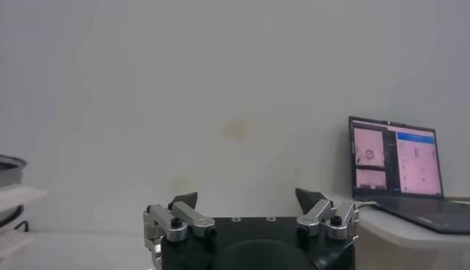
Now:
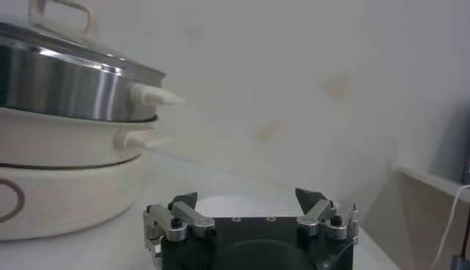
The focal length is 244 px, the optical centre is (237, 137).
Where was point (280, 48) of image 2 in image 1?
[176, 103]
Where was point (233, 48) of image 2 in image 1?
[129, 108]
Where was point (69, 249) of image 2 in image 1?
out of view
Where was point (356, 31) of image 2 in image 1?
[244, 79]
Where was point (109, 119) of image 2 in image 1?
out of view
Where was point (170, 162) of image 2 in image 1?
[72, 241]
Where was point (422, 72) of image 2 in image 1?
[306, 107]
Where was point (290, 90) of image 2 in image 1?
[194, 141]
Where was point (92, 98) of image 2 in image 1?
out of view
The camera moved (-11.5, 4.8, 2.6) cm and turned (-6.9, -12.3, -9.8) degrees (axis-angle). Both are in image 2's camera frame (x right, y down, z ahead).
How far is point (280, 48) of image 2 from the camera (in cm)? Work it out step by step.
Match in image 1: (176, 103)
Lens distortion: small
Without the rotation = (176, 103) rotated by (6.9, 12.3, 9.8) degrees = (238, 68)
Shift in x = 238 - 280 = -42 px
Pixels from centre = 238 - 237 = 1 px
Depth = (focal length * move right - pixels from centre * move ahead) / shift = (244 * (-11.5) - 1 * 2.6) / (-42) = (-2806 - 2.6) / (-42) = -2808.6 / (-42) = 66.9 cm
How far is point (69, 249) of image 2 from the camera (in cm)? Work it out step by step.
Match in image 1: out of view, so can't triangulate
Estimated depth: about 27.4 cm
